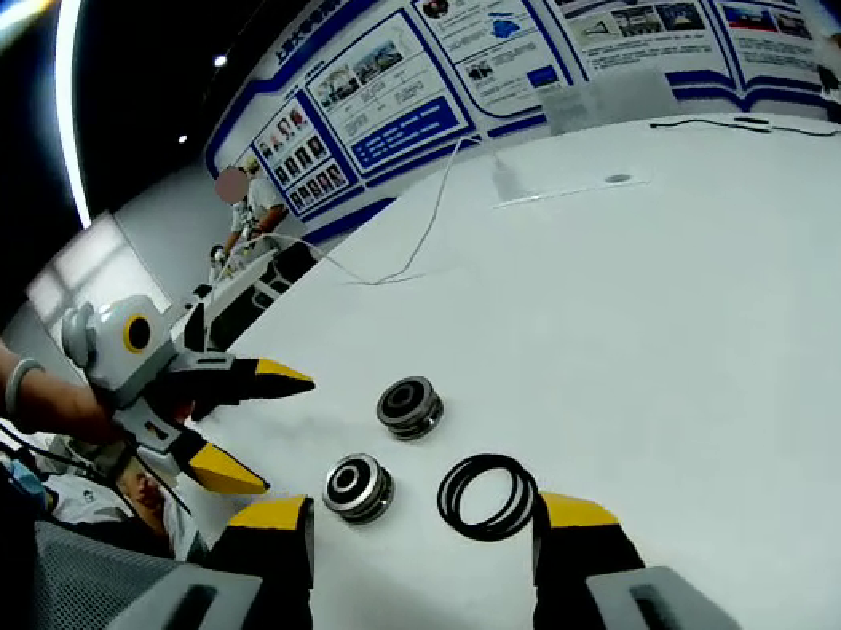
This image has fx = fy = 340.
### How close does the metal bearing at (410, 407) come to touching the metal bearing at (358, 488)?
roughly 2.4 centimetres

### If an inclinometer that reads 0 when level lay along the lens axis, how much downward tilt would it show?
roughly 27 degrees

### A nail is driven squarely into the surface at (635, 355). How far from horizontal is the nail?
roughly 90 degrees

